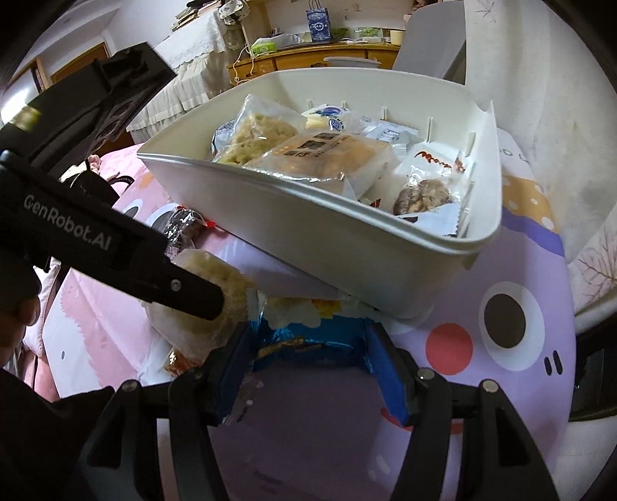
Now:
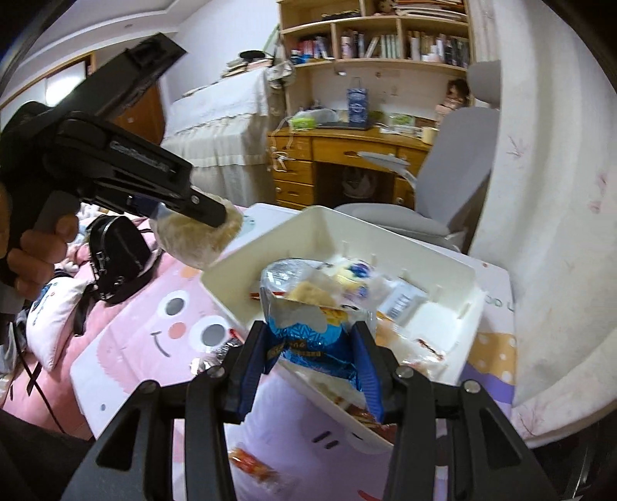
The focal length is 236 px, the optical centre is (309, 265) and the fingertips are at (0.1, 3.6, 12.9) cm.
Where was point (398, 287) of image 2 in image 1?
[381, 125]
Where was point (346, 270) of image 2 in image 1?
[312, 114]
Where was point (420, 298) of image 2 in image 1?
[412, 137]
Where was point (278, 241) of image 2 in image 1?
[230, 107]
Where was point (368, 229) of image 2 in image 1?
[335, 76]
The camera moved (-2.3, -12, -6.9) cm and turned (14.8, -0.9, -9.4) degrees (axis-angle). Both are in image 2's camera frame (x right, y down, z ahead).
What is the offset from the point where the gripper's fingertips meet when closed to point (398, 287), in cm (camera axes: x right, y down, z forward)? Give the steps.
In image 1: (381, 125)
Lens distortion: too large to triangulate
Estimated depth ≈ 34.4 cm
Right of the camera ≈ 13.7 cm
Down from the camera ≈ 3.3 cm
Offset = (right, down, depth) - fingertips = (13.7, 3.3, 34.4) - (0.1, 3.6, 12.9) = (13.6, -0.3, 21.5) cm
Is that point where the fingertips would close? no
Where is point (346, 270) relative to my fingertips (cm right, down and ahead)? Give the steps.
In image 1: (312, 114)
Lens distortion: too large to triangulate
Estimated depth ≈ 35.4 cm
Right of the camera = (x - centre x) · depth / focal length = (346 - 309) · 35.4 / 236 = 5.5 cm
Down from the camera = (y - centre y) · depth / focal length = (270 - 265) · 35.4 / 236 = 0.8 cm
Offset = (right, down, depth) - fingertips = (5.5, 0.8, 35.4) - (0.1, 3.6, 12.9) = (5.4, -2.8, 22.5) cm
Is that point where the fingertips would close? no
